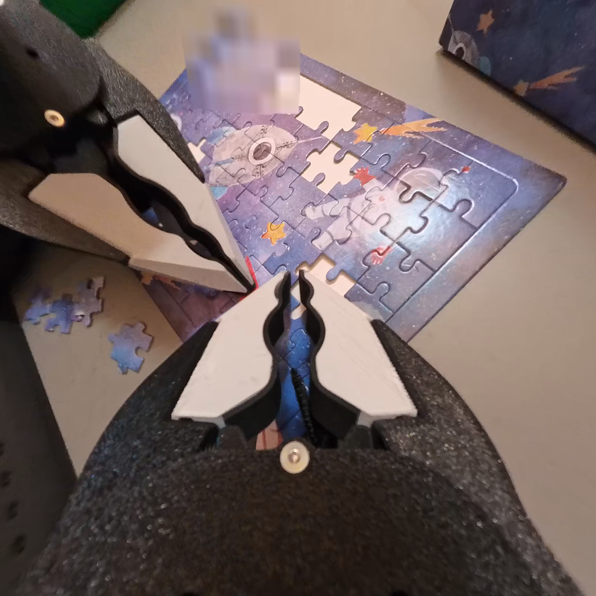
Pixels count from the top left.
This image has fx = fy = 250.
Operator: How far into the scene is point x=472, y=293, counting from the camera? Measure in mm. Answer in JSON.
Robot: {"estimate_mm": 128}
Operator: Need to know the nearer one: point x=220, y=380 or point x=556, y=521. Answer in JSON.
Robot: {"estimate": "point x=220, y=380"}
Operator: From this vantage point, how far off is point x=112, y=286? Measure in mm. Answer in JSON.
Robot: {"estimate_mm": 205}
Operator: Okay, point x=215, y=416 versus point x=566, y=173: which one's closer to the camera? Answer in JSON.
Robot: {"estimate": "point x=215, y=416"}
Operator: Depth to point x=336, y=213, please. Measure in mm. Answer in JSON.
Robot: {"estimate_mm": 159}
